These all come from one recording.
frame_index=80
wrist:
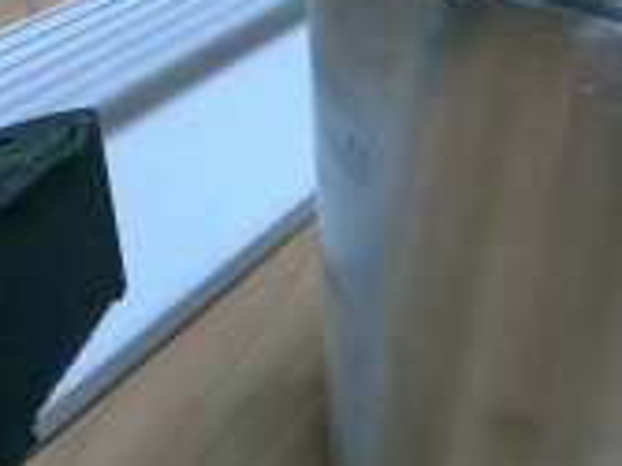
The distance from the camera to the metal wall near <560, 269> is 3.9 in.
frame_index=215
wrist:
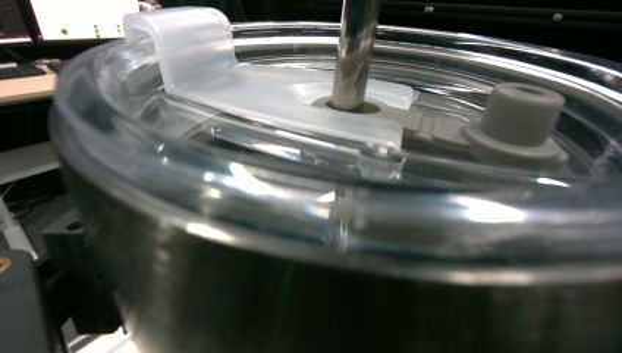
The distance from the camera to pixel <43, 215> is 70.9 in.
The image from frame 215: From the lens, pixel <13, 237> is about 60.2 in away.
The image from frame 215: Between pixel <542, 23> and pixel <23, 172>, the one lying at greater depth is pixel <23, 172>.
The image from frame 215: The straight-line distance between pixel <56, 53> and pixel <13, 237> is 36.7 in.
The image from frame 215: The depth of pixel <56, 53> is 63.4 in.
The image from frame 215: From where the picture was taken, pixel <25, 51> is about 59.3 in away.
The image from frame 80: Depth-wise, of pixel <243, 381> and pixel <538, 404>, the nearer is pixel <538, 404>.
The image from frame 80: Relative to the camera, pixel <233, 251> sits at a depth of 9.9 in.
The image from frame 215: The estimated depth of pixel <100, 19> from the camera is 67.1 in.
